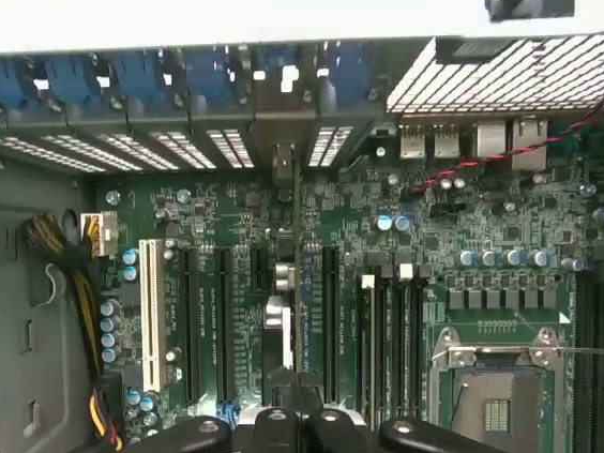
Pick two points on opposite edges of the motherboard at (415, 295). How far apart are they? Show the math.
Real size ≈ 28.4 cm
Opposite edges: (101, 277), (595, 306)
Size in the image = sqrt((595 - 101)^2 + (306 - 277)^2) = 495 px
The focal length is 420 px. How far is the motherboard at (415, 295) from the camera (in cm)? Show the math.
Depth = focal length * real size / size in the image = 420 * 28.4 / 495 = 24.1 cm
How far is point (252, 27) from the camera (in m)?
0.09
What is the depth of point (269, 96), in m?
0.13
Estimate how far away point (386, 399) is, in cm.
24.2
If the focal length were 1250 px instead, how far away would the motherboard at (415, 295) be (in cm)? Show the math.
Depth = focal length * real size / size in the image = 1250 * 28.4 / 495 = 71.7 cm
